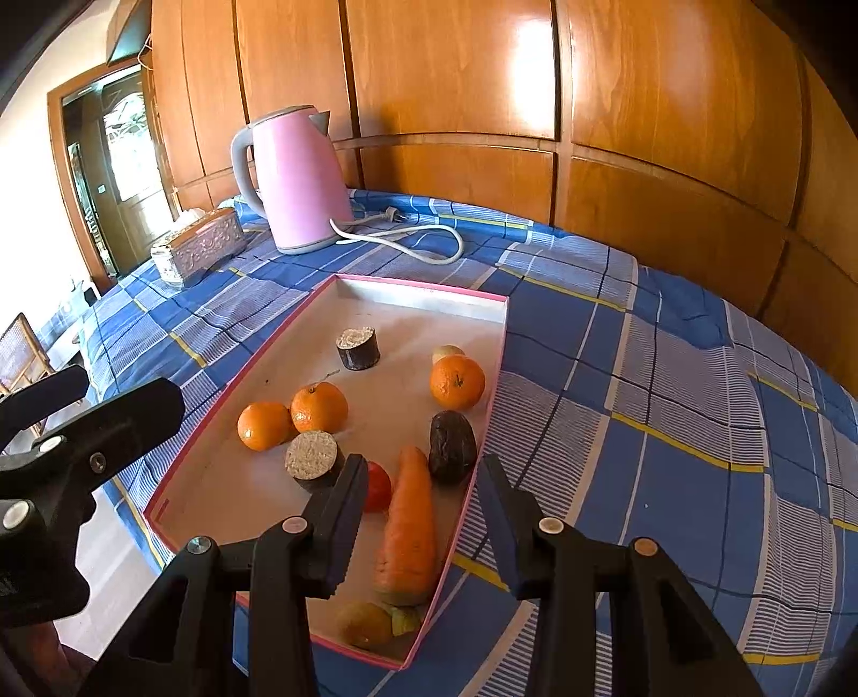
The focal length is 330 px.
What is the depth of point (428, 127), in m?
0.438
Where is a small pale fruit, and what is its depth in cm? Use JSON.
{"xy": [448, 349], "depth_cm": 25.4}
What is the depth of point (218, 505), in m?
0.183
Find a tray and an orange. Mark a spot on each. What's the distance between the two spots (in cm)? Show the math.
Tray: at (228, 492), depth ≈ 19.1 cm
Orange: at (320, 407), depth ≈ 20.6 cm
Offset in the image plane ≈ 9.2 cm
Depth offset = 20.6 − 19.1 = 1.5 cm
Distance = √(offset in the image plane² + depth offset²) = √(9.2² + 1.5²) = 9.3 cm
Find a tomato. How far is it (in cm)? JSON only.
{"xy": [379, 490], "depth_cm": 17.5}
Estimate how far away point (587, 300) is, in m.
0.338
